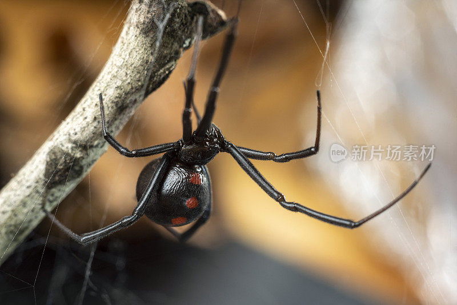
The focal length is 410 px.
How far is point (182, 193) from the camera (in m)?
0.042
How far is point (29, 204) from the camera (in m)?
0.043
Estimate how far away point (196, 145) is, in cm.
4.1
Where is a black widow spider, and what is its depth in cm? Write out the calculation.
Position in the image: (189, 170)
Endpoints: (46, 213), (429, 164)
Size in pixels = sqrt((429 - 46)^2 + (213 - 164)^2) = 386 px
Physical size: about 3.9 cm
Depth = focal length * physical size / size in pixels = 410 * 3.9 / 386 = 4.1 cm
